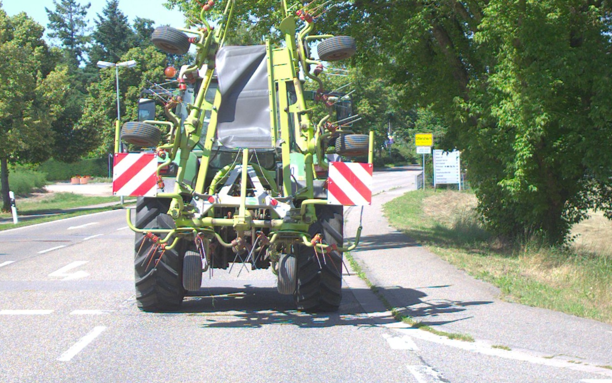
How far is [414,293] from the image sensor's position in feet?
61.8

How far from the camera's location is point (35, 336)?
14.2m

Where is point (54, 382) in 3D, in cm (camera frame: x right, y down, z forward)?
(-182, 137, 1107)

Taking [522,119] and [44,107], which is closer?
[522,119]

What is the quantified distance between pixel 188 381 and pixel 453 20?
61.5ft

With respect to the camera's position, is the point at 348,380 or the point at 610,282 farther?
the point at 610,282

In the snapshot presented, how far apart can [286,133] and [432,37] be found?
17.3m

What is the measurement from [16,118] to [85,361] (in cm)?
5016

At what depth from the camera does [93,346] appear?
44.3ft

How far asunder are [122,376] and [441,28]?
75.5 ft

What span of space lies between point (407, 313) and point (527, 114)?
1033 cm

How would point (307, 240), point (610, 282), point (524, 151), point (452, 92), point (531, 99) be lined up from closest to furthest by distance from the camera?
point (307, 240)
point (610, 282)
point (531, 99)
point (524, 151)
point (452, 92)

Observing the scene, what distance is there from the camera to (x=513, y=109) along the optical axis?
26.3 metres

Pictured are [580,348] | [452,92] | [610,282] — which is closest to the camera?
[580,348]

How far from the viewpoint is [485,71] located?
103 feet

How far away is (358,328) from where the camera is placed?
15.2m

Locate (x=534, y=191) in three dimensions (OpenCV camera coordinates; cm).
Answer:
(408, 0, 2764)

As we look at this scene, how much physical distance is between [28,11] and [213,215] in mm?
56045

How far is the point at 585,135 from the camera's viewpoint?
26.2 metres

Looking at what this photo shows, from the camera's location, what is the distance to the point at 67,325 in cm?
1522

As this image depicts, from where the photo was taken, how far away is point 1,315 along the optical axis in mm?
16338

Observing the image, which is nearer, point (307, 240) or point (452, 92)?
point (307, 240)

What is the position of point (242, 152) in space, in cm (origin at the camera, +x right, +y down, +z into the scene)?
(-70, -43, 1707)
